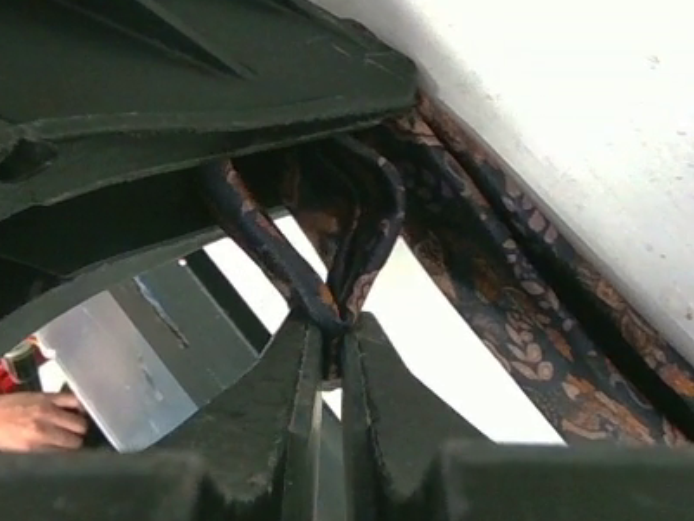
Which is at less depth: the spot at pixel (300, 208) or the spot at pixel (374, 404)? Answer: the spot at pixel (374, 404)
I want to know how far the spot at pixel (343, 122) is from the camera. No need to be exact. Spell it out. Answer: six inches
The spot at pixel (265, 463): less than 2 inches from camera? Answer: no
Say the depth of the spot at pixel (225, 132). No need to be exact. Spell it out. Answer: five inches
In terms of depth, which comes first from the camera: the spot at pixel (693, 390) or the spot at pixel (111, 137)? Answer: the spot at pixel (111, 137)
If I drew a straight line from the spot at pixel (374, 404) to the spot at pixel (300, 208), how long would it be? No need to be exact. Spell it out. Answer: three inches
